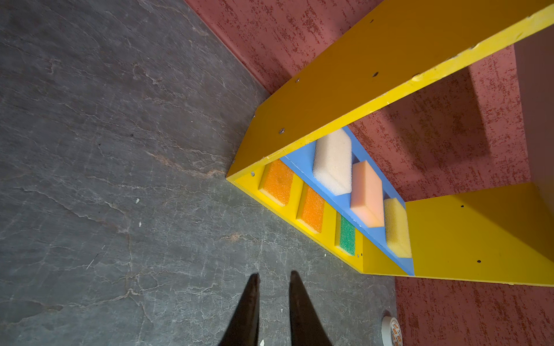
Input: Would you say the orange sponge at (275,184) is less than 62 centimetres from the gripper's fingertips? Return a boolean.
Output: True
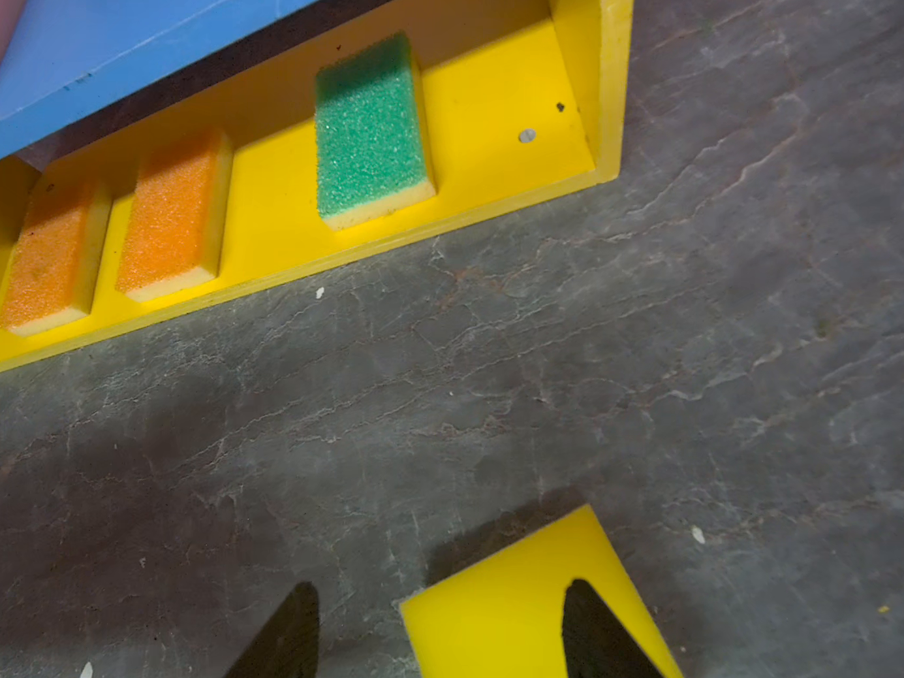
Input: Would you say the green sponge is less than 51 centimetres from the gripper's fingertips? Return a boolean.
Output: True
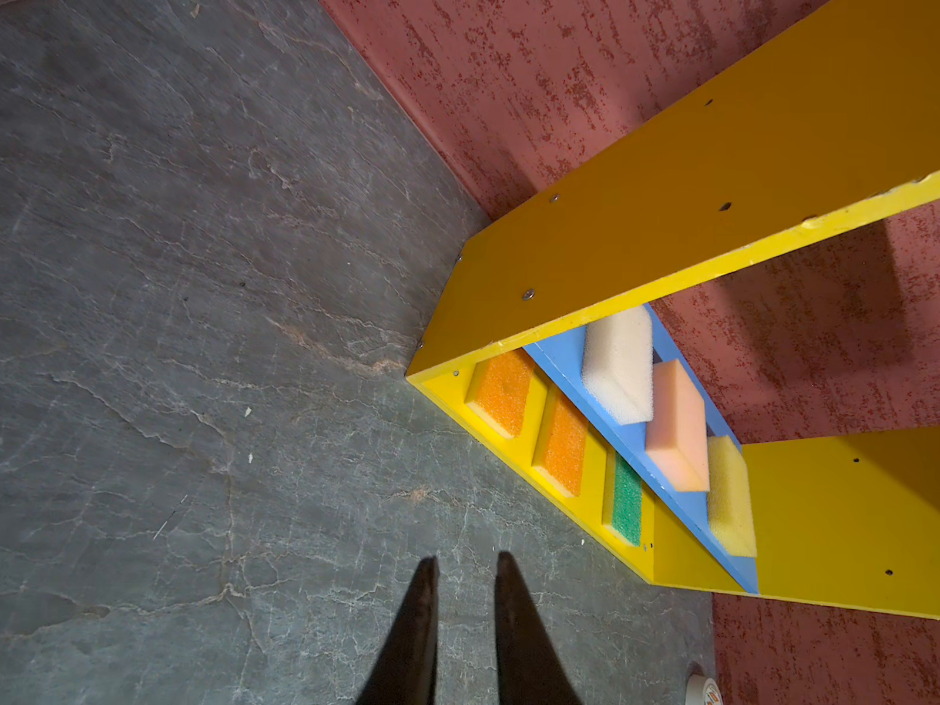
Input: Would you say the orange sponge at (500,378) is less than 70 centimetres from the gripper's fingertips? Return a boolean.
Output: True
